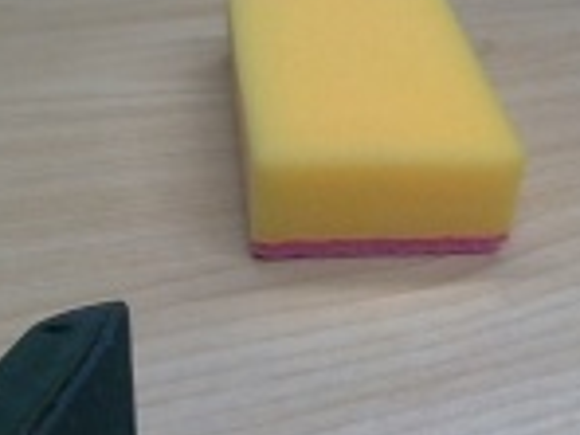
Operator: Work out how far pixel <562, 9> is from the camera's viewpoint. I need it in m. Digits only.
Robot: 0.352
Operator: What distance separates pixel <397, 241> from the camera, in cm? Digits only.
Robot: 22.6
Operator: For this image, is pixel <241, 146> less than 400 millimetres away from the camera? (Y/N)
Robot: Y
